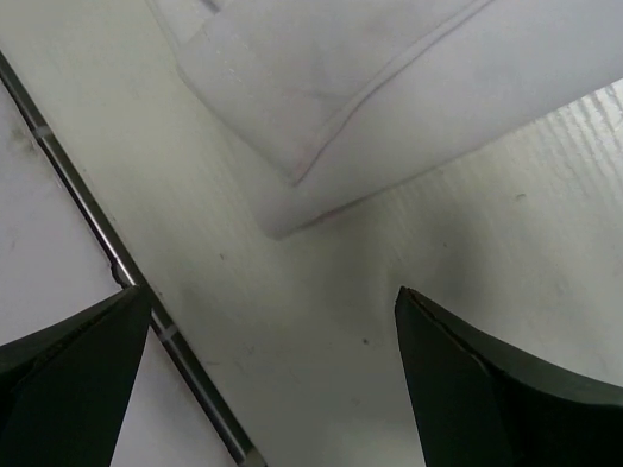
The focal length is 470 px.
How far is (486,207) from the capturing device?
0.14 meters

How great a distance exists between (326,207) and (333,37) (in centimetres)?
5.2

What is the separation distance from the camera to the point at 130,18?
0.16 m

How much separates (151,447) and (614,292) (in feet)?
0.62

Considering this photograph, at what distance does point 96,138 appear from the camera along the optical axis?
0.567 feet

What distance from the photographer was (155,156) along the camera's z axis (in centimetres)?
16.8

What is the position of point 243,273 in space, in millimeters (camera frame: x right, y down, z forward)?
(-25, 15, 169)

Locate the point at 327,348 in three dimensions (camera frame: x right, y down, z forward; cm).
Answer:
(0.6, 4.2, 16.7)

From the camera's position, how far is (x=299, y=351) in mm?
171

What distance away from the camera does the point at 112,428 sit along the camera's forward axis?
4.61 inches

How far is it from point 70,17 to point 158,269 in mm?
96

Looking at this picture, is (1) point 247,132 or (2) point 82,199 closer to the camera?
(1) point 247,132

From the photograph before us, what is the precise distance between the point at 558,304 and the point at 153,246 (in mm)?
141

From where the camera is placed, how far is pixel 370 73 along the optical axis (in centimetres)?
14.0

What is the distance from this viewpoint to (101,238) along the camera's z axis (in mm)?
182

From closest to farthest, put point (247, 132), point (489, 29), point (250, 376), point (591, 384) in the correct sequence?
point (591, 384) → point (489, 29) → point (247, 132) → point (250, 376)

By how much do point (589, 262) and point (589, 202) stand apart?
0.02 metres

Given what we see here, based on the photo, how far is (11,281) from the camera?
0.20 m

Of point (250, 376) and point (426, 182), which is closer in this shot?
point (426, 182)

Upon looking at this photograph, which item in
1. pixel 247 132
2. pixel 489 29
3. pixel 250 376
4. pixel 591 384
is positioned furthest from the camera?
pixel 250 376

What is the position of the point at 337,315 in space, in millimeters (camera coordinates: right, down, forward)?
(9, 29, 163)

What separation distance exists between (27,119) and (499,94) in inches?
6.73

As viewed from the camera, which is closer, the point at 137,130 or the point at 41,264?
the point at 137,130
